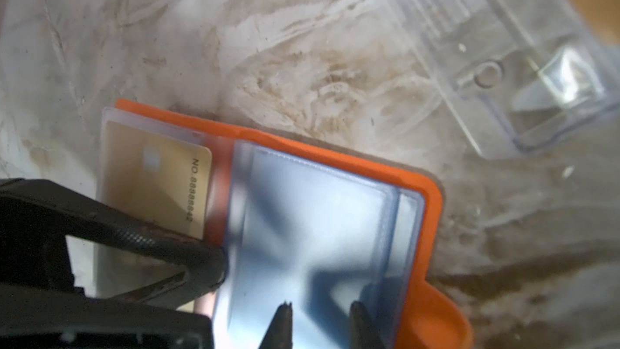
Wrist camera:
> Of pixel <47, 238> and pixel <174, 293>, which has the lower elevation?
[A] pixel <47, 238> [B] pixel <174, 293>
B
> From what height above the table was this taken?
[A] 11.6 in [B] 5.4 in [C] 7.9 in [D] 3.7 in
D
